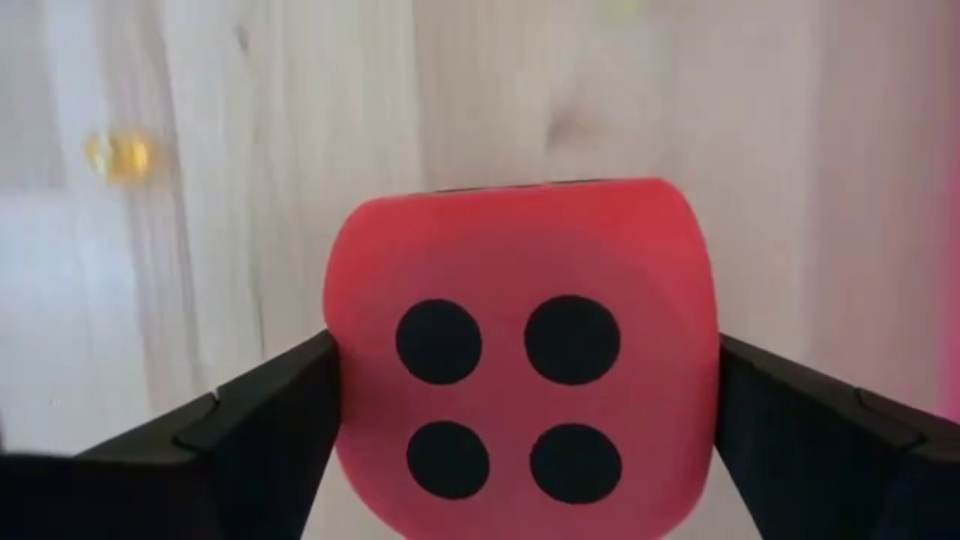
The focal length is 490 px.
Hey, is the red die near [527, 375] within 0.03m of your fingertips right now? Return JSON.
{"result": true}
